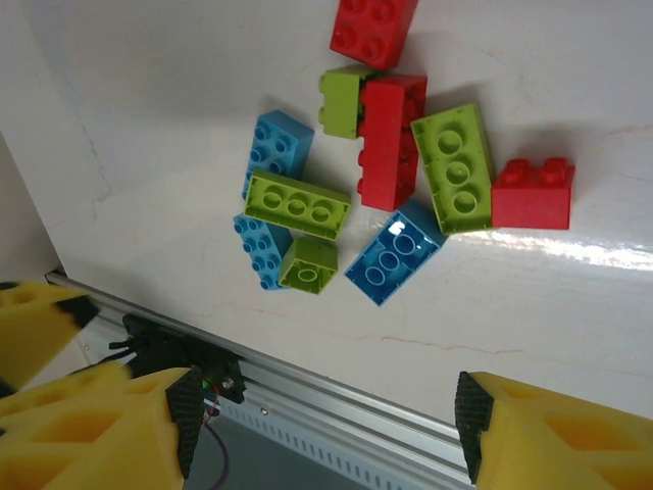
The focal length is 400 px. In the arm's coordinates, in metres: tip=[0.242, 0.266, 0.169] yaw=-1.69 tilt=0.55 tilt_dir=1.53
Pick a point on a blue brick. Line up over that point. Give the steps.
Blue brick: pixel (409, 239)
Spot straight below the gripper: (479, 191)
Gap right in the image: about -0.031 m
Gap up in the image: about -0.033 m
Image right, in the arm's axes = (cos(yaw), sin(yaw)) = (cos(-1.69), sin(-1.69)) = (-0.119, -0.993)
Image up, in the arm's axes = (-sin(yaw), cos(yaw)) = (0.993, -0.119)
Move = gap right * image right + gap up * image up = -0.031 * (-0.119, -0.993) + (-0.033) * (0.993, -0.119) = (-0.029, 0.035) m
Target = tip + move = (0.242, 0.266) + (-0.029, 0.035) = (0.213, 0.301) m
Length of the move = sqrt((-0.029)^2 + 0.035^2) = 0.045 m
Already lined up (within 0.02 m)? 0.045 >= 0.02, so no
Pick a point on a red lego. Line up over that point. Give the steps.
Red lego: pixel (532, 196)
Spot straight below the gripper: (479, 191)
Gap right in the image: about 0.025 m
Gap up in the image: about 0.010 m
Image right, in the arm's axes = (cos(yaw), sin(yaw)) = (cos(-1.69), sin(-1.69)) = (-0.119, -0.993)
Image up, in the arm's axes = (-sin(yaw), cos(yaw)) = (0.993, -0.119)
Move = gap right * image right + gap up * image up = 0.025 * (-0.119, -0.993) + 0.010 * (0.993, -0.119) = (0.007, -0.026) m
Target = tip + move = (0.242, 0.266) + (0.007, -0.026) = (0.249, 0.240) m
Length of the move = sqrt(0.007^2 + (-0.026)^2) = 0.027 m
Already lined up (within 0.02 m)? 0.027 >= 0.02, so no
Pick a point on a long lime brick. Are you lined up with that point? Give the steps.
Long lime brick: pixel (284, 201)
Spot straight below the gripper: (479, 191)
Gap right in the image: about -0.114 m
Gap up in the image: about -0.025 m
Image right, in the arm's axes = (cos(yaw), sin(yaw)) = (cos(-1.69), sin(-1.69)) = (-0.119, -0.993)
Image up, in the arm's axes = (-sin(yaw), cos(yaw)) = (0.993, -0.119)
Move = gap right * image right + gap up * image up = -0.114 * (-0.119, -0.993) + (-0.025) * (0.993, -0.119) = (-0.011, 0.116) m
Target = tip + move = (0.242, 0.266) + (-0.011, 0.116) = (0.231, 0.382) m
Length of the move = sqrt((-0.011)^2 + 0.116^2) = 0.117 m
Lined up (within 0.02 m)? 0.117 >= 0.02, so no
